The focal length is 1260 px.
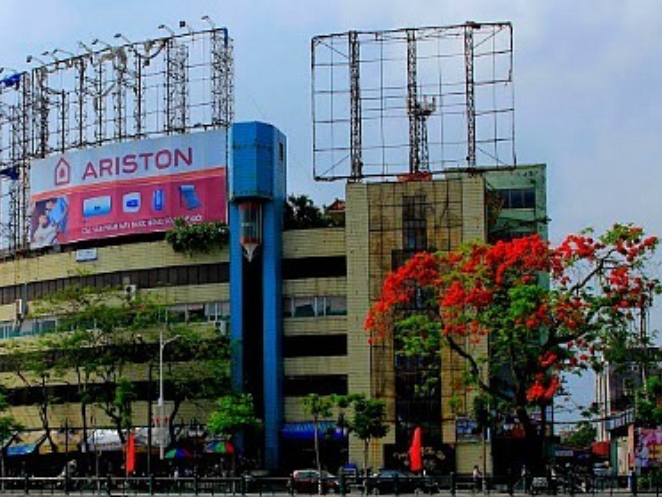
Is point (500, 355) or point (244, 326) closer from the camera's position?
point (500, 355)

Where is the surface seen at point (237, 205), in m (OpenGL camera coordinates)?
(-5.90, 2.70, -79.58)

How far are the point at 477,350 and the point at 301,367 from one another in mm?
11242

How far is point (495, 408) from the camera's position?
2127 inches

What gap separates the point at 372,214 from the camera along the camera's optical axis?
7812 cm

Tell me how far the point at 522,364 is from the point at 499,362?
2064 mm

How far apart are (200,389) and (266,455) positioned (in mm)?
6478

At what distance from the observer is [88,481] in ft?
185

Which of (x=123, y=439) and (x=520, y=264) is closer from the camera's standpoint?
(x=520, y=264)

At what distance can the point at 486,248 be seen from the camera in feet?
175

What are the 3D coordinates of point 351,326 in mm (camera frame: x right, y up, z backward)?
(1238, -4784, -77257)

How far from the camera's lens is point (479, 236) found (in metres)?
76.6

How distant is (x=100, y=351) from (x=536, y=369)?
31.7 meters

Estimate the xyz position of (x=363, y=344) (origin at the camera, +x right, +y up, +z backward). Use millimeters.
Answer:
(1979, -5818, -76599)

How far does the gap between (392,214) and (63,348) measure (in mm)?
21566

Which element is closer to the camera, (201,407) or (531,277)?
(531,277)

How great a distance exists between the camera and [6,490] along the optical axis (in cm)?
5745

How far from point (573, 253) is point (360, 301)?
93.3 ft

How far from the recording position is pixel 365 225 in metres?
78.1

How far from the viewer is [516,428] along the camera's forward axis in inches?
3055

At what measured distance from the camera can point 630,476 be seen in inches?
1972
